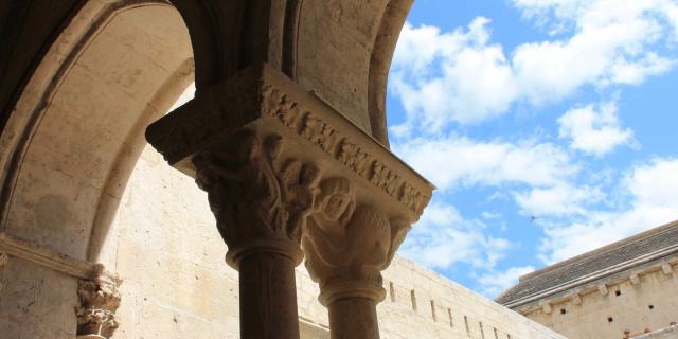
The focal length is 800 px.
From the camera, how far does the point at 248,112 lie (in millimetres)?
2838

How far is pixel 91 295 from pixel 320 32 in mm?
2062

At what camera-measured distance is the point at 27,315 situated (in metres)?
4.07

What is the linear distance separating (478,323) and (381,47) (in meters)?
8.02

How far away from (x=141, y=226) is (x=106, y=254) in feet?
1.77

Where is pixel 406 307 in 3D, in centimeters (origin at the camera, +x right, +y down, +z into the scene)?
(79, 162, 945)

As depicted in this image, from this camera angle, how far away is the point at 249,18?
3150 mm

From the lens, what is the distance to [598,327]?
2050 centimetres

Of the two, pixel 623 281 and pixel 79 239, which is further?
pixel 623 281

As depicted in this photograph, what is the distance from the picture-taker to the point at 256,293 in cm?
266

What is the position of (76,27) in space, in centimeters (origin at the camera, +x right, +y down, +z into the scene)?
(-135, -73, 414)

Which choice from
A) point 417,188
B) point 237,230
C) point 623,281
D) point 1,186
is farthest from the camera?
point 623,281

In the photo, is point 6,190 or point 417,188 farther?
point 6,190

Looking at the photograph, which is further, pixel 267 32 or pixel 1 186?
pixel 1 186

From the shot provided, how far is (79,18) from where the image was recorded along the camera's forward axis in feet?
13.5

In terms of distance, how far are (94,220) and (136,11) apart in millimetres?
1233

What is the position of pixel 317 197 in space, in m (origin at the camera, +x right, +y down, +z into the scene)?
(-0.08, 0.10, 2.98)

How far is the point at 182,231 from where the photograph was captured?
554 centimetres

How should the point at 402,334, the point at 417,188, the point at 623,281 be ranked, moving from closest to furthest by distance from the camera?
the point at 417,188 < the point at 402,334 < the point at 623,281

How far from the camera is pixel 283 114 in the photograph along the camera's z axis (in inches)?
113

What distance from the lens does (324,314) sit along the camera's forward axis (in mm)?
7574

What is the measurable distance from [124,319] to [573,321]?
18532 millimetres

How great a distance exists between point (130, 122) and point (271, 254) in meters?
2.18
